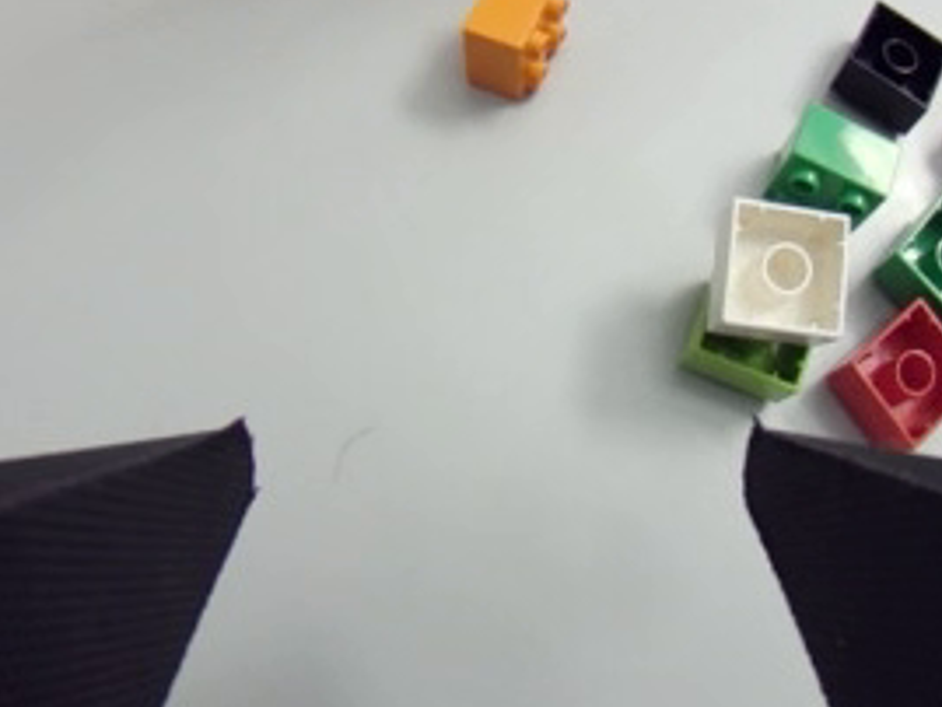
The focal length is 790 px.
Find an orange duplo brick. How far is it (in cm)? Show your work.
Location: (509, 36)
Edges: (472, 8), (554, 49)
Span in the image = √((554 - 472)² + (49 - 8)²) = 92 px
True span ≈ 2.7 cm
Distance = focal length · true span / span in the image = 790 · 2.7 / 92 = 23.2 cm
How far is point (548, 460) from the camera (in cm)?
21.5
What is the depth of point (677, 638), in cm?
19.6
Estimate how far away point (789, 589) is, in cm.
9.2
